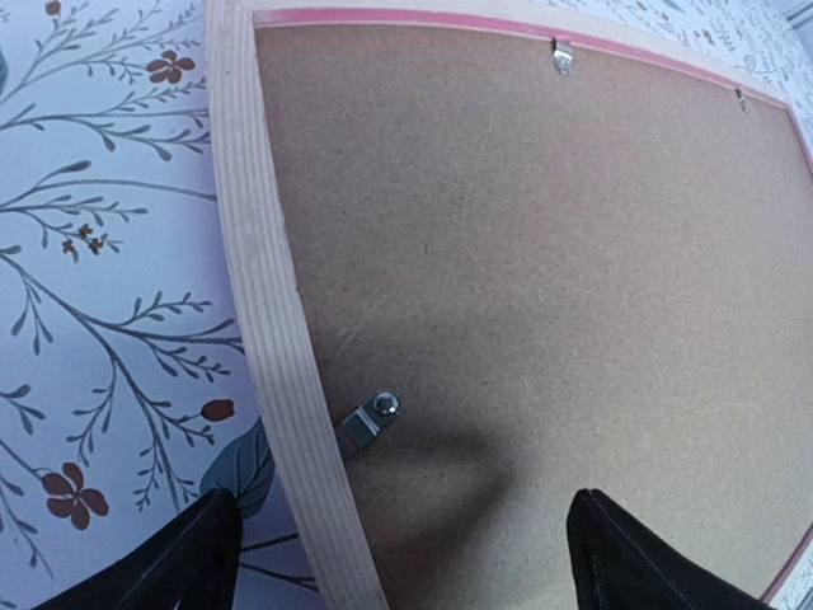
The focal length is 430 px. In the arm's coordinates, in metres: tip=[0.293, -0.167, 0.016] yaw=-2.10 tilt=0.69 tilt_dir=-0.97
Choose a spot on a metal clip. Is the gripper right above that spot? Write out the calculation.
Metal clip: pixel (362, 426)
Where the gripper would land: (386, 501)
Error right in the picture ≈ -0.007 m
Error up in the picture ≈ 0.022 m
Picture right, in the arm's axes = (cos(yaw), sin(yaw)) = (cos(-2.10), sin(-2.10)) = (-0.505, -0.863)
Picture up, in the arm's axes = (-sin(yaw), cos(yaw)) = (0.863, -0.505)
Move = error right × picture right + error up × picture up = -0.007 × (-0.505, -0.863) + 0.022 × (0.863, -0.505) = (0.023, -0.005) m
Target = tip + move = (0.293, -0.167) + (0.023, -0.005) = (0.316, -0.172) m
Length of the move = √(0.023² + (-0.005)²) = 0.024 m
Lined up (within 0.02 m)? 0.024 ≥ 0.02, so no
